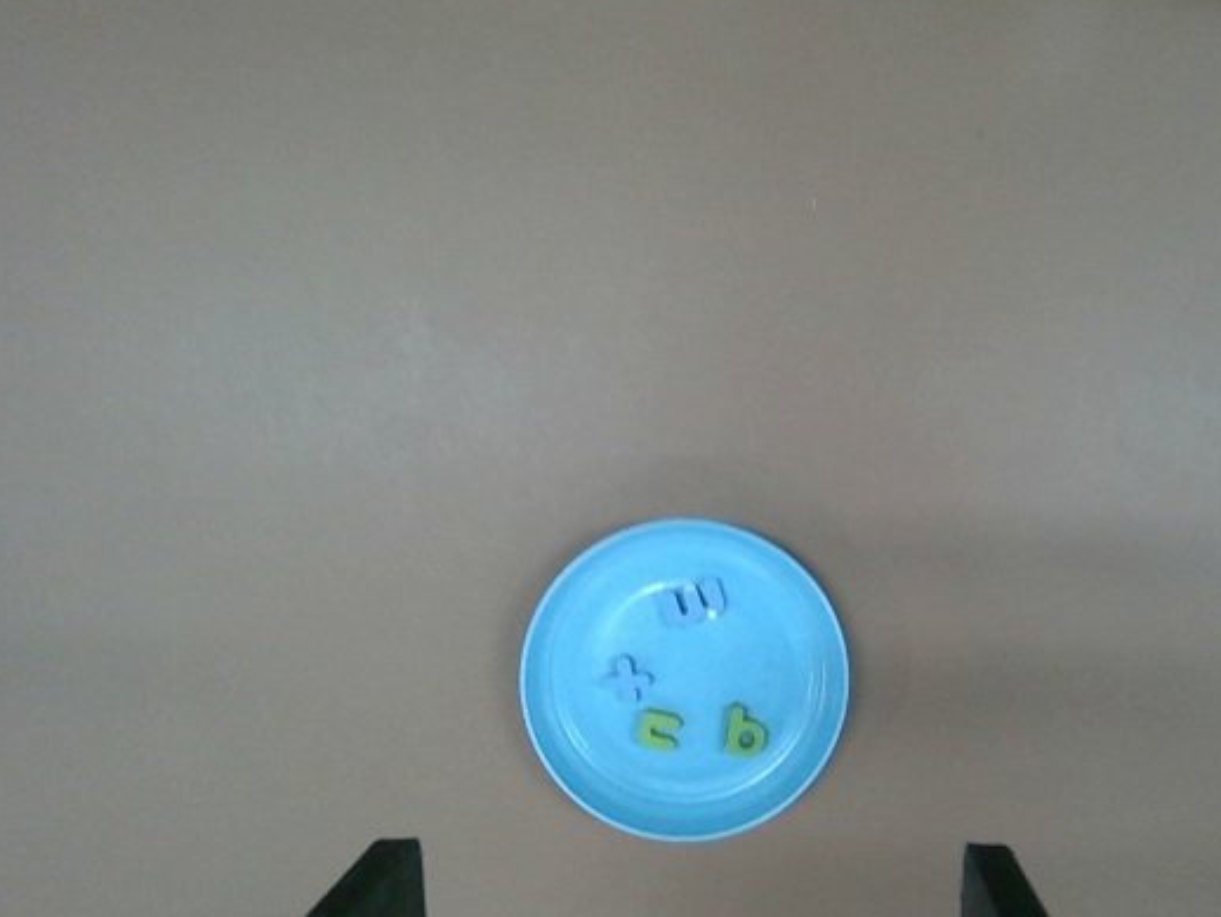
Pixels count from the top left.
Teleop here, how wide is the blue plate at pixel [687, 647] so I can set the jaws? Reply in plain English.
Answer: The width across the blue plate at pixel [687, 647] works out to 199 mm.
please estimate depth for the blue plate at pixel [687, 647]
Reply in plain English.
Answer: The blue plate at pixel [687, 647] has a depth from the camera of 575 mm.
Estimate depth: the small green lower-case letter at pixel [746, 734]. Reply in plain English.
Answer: The camera is separated from the small green lower-case letter at pixel [746, 734] by 581 mm.
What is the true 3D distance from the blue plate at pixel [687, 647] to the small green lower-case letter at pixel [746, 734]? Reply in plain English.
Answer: The Euclidean distance from the blue plate at pixel [687, 647] to the small green lower-case letter at pixel [746, 734] measures 67 mm.
